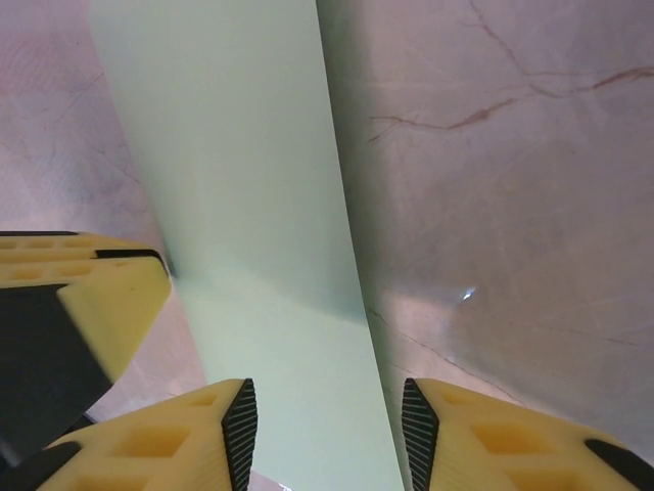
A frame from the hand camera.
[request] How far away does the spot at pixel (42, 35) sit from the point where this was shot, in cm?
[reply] 15.8 cm
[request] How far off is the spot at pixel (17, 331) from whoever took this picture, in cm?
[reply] 10.5 cm
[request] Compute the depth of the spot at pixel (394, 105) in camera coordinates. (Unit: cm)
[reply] 8.5 cm
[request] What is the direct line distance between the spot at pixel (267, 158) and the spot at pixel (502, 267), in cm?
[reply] 6.6 cm
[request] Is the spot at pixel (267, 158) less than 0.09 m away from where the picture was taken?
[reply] no
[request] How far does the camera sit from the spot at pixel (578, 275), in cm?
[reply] 7.7 cm
